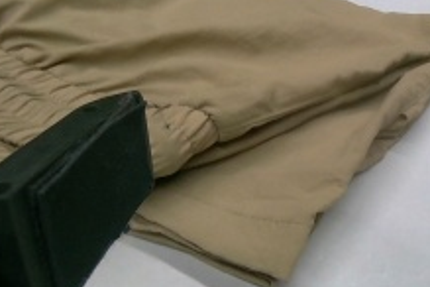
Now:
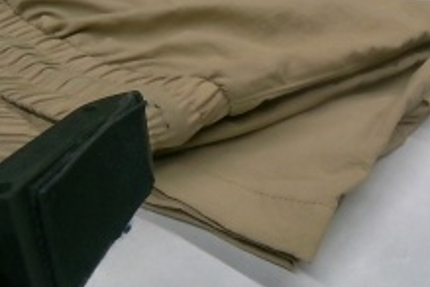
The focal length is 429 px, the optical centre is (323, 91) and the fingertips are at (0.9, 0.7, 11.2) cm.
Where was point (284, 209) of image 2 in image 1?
[262, 229]
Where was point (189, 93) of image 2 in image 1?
[179, 123]
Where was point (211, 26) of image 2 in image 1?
[194, 51]
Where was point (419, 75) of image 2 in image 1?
[396, 90]
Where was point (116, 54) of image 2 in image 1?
[101, 82]
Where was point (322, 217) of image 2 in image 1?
[299, 235]
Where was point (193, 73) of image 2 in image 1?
[181, 102]
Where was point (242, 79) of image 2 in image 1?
[231, 109]
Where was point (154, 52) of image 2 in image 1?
[138, 78]
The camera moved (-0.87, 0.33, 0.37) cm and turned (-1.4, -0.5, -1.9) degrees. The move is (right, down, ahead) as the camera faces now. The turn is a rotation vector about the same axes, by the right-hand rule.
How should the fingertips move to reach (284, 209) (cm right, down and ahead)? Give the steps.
In image 1: (262, 229)
Lens distortion: small
Without the rotation = (262, 229) rotated by (1.4, 0.5, 1.9) degrees = (262, 215)
Parallax in x = 262 - 284 = -22 px
Pixels from centre = 262 - 323 = -61 px
Depth = (focal length × move right - pixels from centre × move ahead) / parallax = (429 × (-0.87) - (-61) × 0.37) / (-22) = (-373.23 - (-22.57)) / (-22) = -350.66 / (-22) = 15.9 cm
Right of the camera = (x - centre x) × depth / focal length = (284 - 323) × 15.9 / 429 = -1.4 cm
Down from the camera = (y - centre y) × depth / focal length = (209 - 91) × 15.9 / 429 = 4.4 cm
Offset = (right, down, depth) - fingertips = (-1.4, 4.4, 15.9) - (0.9, 0.7, 11.2) = (-2.3, 3.7, 4.7) cm
If I closed now, would that point be between the fingertips? no
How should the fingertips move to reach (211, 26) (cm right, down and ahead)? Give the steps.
In image 1: (194, 51)
Lens distortion: small, but there's too little parallax to triangulate reliably
Estimated depth ≈ 25.5 cm
Right of the camera = (x - centre x) × depth / focal length = (211 - 323) × 25.5 / 429 = -6.7 cm
Down from the camera = (y - centre y) × depth / focal length = (26 - 91) × 25.5 / 429 = -3.9 cm
Offset = (right, down, depth) - fingertips = (-6.7, -3.9, 25.5) - (0.9, 0.7, 11.2) = (-7.6, -4.6, 14.3) cm
If I closed now, would that point be between the fingertips? no
